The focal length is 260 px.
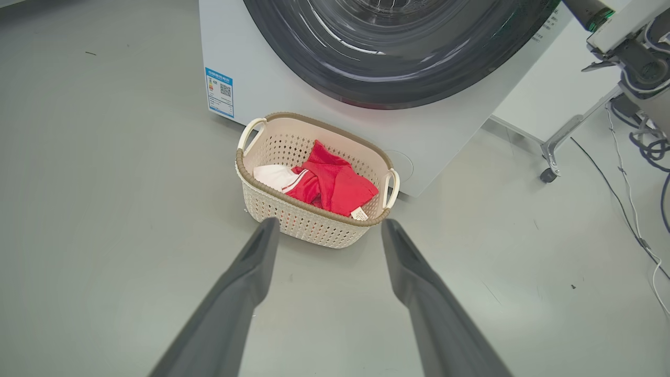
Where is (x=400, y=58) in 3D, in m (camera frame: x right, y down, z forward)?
(0.098, -0.214, 0.382)

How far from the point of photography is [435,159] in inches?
20.31

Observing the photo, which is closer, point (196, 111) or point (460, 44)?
point (460, 44)

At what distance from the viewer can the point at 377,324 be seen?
0.46 meters

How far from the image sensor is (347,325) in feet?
1.45

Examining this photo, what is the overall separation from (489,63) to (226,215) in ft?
1.57

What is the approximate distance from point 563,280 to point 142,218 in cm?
87.7

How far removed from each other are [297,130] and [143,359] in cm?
41.6

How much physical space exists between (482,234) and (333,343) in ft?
1.33

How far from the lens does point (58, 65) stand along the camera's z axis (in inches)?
19.66

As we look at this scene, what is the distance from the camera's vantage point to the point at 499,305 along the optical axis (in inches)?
19.04

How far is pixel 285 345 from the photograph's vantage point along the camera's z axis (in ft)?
1.30

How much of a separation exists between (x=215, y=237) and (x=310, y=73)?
0.33 metres

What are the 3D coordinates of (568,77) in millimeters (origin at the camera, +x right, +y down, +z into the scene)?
(707, -375, 745)

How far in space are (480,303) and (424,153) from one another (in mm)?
305

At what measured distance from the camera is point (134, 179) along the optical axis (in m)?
0.44

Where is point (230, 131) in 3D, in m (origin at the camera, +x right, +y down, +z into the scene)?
(-0.241, -0.158, 0.585)

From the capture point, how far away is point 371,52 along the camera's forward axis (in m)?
0.39

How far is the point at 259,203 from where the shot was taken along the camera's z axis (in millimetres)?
401

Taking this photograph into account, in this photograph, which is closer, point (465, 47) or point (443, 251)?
point (465, 47)

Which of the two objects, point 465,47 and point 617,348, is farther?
point 617,348
